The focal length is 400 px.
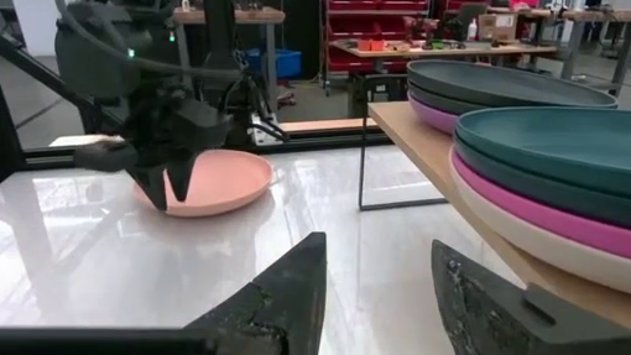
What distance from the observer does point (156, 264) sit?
0.440m

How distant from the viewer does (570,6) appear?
3.126 metres

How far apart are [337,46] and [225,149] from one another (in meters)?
2.847

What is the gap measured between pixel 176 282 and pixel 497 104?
349 millimetres

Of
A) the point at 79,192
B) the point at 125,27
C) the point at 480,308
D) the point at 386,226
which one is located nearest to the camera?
the point at 480,308

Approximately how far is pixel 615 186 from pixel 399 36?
12.363ft

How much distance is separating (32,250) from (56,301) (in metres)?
0.110

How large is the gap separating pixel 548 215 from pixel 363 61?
3331 millimetres

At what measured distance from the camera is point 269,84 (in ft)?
9.445

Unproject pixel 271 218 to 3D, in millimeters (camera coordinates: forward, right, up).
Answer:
(522, -57, -53)

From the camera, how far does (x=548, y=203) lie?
162 mm

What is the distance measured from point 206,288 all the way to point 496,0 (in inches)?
166.53

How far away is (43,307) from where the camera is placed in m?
0.385

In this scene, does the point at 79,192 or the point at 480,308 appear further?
the point at 79,192

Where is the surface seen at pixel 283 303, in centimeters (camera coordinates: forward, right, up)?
(6.7, -0.5, -2.1)

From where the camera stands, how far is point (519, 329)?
6.0cm

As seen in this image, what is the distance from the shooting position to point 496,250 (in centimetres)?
21.5

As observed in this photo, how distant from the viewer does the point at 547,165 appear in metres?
0.157

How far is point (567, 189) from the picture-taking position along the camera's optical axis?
15.2 cm

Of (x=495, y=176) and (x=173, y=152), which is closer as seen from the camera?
(x=495, y=176)

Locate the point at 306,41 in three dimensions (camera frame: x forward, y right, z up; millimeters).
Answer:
(3861, -88, 1322)

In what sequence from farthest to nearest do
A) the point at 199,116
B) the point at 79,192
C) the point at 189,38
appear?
the point at 189,38 > the point at 79,192 > the point at 199,116

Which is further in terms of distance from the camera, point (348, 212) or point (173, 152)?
point (348, 212)
